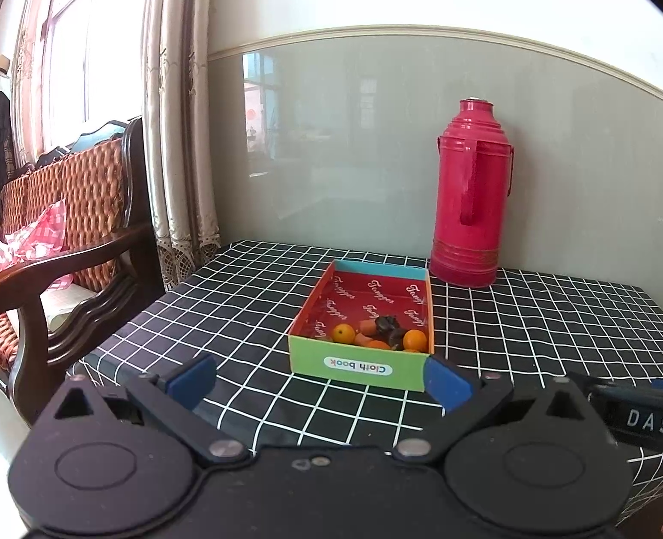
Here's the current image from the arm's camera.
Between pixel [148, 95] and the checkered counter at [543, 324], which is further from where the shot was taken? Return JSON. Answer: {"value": "pixel [148, 95]"}
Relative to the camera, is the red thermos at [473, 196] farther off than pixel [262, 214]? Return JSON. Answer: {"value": false}
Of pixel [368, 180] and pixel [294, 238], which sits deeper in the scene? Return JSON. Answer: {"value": "pixel [294, 238]"}
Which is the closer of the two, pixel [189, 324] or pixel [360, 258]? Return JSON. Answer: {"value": "pixel [189, 324]"}
